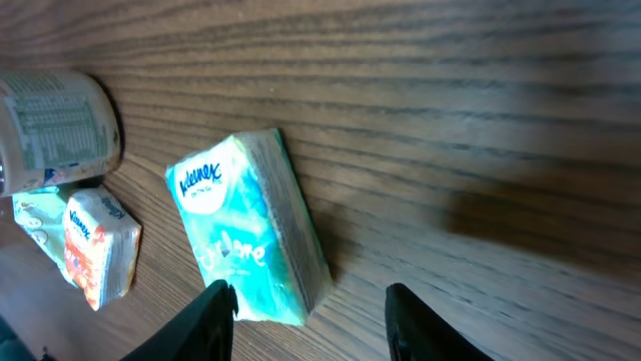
(1) Which side of the fingers is the jar near column 58, row 124 on, and how far over? Spell it out.
Solution: Left: five inches.
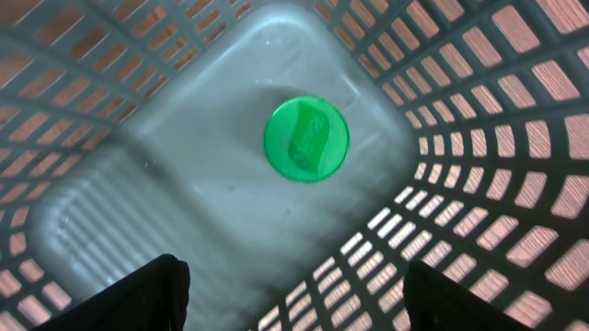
(2) Which side of the fingers is the grey basket near column 150, row 187 on, and how far over? Spell it out.
Solution: Left: six inches.
